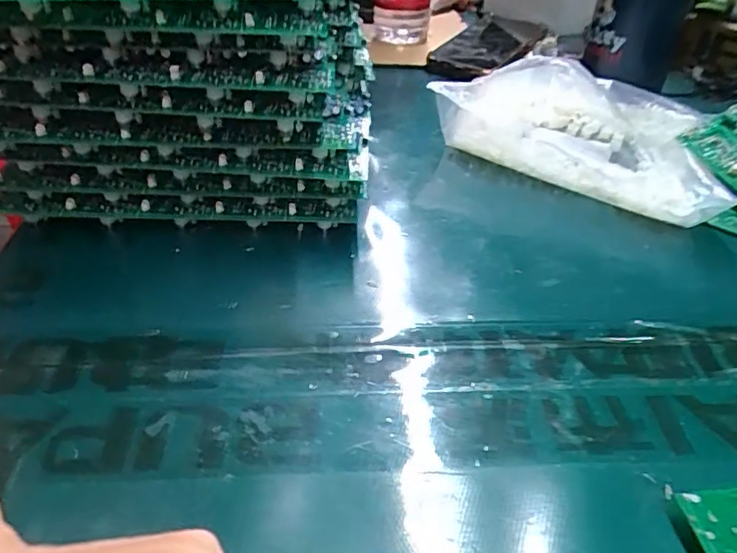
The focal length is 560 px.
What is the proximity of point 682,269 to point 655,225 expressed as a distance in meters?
0.047

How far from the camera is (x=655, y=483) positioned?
23.8 cm

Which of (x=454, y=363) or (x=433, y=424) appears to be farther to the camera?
(x=454, y=363)

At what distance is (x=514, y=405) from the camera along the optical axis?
267mm

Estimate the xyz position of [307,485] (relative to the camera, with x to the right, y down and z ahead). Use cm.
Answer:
(-2.5, 8.7, 23.1)

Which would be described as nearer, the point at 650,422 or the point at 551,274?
the point at 650,422

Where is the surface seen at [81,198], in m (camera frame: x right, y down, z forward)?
(-0.178, -0.048, 0.346)

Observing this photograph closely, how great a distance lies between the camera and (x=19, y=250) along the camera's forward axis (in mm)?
347

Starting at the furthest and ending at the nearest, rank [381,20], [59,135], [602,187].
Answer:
[381,20], [602,187], [59,135]

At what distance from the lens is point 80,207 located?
0.349 meters

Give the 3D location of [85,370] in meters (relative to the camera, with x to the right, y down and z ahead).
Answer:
(-0.137, 0.046, 0.271)

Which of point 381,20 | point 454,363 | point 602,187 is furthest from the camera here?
point 381,20

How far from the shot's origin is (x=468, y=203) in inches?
18.19

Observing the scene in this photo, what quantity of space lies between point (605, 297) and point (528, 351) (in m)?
0.076

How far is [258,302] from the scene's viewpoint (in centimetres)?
31.9

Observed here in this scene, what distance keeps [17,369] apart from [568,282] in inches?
11.97

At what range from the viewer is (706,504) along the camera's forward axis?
8.68 inches

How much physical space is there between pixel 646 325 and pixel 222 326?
0.768 ft

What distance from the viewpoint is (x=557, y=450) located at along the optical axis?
0.811 feet

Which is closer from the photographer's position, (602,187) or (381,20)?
(602,187)

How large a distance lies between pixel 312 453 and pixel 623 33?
1.637 feet

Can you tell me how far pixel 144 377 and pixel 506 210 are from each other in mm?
298

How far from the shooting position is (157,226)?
35.4 centimetres
